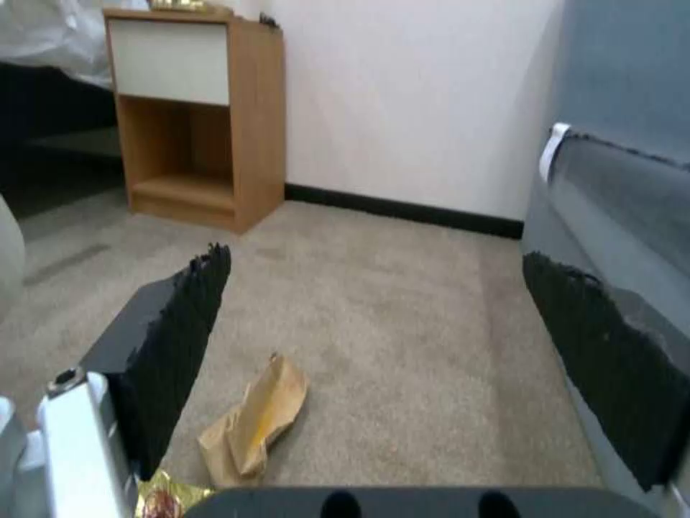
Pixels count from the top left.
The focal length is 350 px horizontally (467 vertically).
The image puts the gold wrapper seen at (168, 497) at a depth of 15.6 inches.
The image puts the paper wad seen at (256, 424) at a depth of 18.5 inches.
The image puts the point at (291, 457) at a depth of 18.5 inches.
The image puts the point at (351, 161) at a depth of 49.3 inches.
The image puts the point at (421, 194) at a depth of 47.6 inches.
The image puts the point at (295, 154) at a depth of 51.2 inches.
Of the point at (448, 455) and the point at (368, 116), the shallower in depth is the point at (448, 455).
